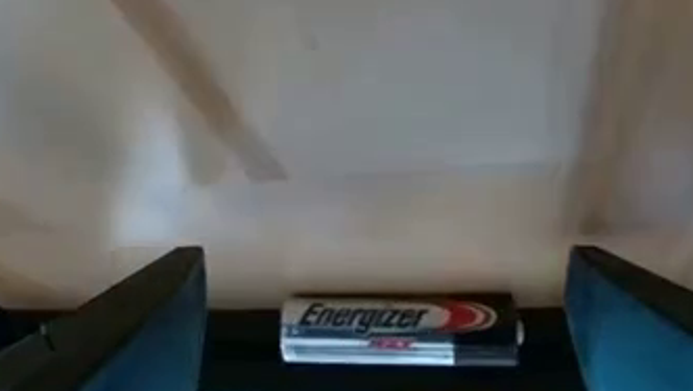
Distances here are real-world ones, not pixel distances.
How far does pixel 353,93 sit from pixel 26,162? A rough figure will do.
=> 6 cm.
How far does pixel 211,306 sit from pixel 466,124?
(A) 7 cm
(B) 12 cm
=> (B)
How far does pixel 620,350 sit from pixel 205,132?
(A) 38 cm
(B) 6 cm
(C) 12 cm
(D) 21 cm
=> (B)
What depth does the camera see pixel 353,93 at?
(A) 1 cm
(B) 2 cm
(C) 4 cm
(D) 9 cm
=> (D)
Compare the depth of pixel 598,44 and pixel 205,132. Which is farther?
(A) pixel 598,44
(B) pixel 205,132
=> (B)
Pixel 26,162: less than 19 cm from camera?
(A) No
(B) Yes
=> (B)
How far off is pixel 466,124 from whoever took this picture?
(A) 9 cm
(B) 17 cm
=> (A)
